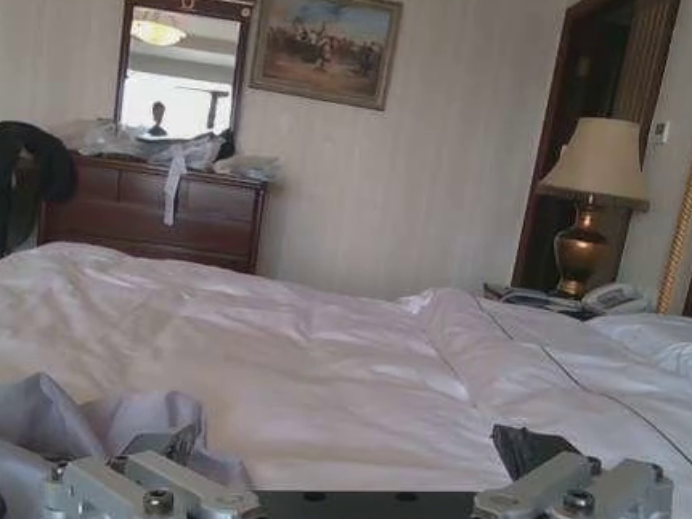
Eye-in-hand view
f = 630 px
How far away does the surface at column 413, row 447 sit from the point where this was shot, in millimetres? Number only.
782
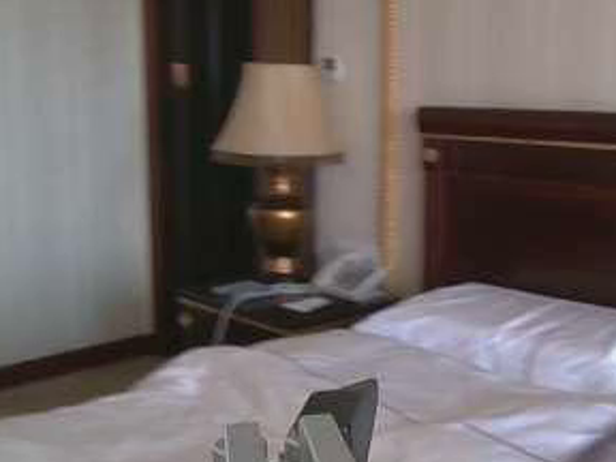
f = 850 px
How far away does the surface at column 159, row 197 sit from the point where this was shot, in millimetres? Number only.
4037
